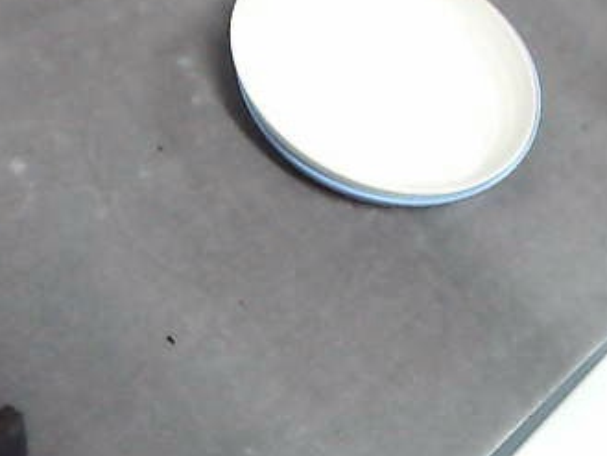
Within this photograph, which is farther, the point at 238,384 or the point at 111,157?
the point at 111,157

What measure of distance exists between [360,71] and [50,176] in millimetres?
206

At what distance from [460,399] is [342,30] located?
0.258m

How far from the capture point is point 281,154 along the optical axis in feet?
1.686

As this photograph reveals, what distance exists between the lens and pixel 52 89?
51.2cm

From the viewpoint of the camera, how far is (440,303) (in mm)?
481

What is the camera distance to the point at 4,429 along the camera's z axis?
119 millimetres

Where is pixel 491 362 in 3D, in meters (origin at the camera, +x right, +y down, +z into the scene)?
(0.106, 0.076, 0.468)

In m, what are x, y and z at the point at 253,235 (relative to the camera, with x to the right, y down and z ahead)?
(-0.029, 0.004, 0.483)

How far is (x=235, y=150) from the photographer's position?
51.1 centimetres

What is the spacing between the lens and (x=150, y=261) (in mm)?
464

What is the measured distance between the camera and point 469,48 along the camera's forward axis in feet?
1.862

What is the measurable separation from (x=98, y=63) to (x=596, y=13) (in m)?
0.367

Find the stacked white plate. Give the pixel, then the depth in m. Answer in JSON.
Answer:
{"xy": [380, 65], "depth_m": 0.552}

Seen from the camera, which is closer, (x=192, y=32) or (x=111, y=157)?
(x=111, y=157)

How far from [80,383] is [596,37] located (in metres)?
0.437

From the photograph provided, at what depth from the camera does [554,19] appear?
2.024 ft

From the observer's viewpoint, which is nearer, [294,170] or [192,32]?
[294,170]
